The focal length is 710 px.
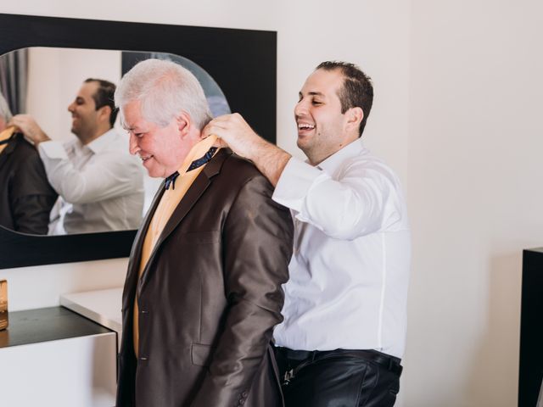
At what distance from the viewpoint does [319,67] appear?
7.30 feet

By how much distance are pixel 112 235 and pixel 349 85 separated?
4.22 ft

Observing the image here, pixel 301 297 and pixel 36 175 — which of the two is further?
pixel 36 175

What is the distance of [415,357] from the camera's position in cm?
373

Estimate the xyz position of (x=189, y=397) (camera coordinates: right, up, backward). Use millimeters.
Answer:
(-195, -463, -1689)

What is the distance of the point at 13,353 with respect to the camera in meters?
2.26

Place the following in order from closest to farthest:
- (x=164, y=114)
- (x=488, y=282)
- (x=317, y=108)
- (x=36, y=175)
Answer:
(x=164, y=114) < (x=317, y=108) < (x=36, y=175) < (x=488, y=282)

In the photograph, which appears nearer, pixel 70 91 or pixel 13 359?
pixel 13 359

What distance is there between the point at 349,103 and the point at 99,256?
133 centimetres

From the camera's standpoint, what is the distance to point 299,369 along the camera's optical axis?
2029 mm

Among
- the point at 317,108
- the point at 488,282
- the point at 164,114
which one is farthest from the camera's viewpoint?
the point at 488,282

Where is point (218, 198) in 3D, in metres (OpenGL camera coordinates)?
(-0.13, 0.01, -1.69)

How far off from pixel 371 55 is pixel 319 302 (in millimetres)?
1945

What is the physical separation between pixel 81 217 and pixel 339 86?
1.27 m

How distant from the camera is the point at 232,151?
1849 mm

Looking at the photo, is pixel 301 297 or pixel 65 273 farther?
pixel 65 273

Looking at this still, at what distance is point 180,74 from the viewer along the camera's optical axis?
178 cm

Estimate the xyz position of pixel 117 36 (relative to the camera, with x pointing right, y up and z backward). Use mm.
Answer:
(-625, 676, -2873)

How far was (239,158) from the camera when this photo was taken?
1802 mm

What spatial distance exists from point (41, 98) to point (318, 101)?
47.1 inches

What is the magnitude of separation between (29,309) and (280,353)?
123cm

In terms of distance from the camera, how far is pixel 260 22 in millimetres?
3258

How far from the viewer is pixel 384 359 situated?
203cm
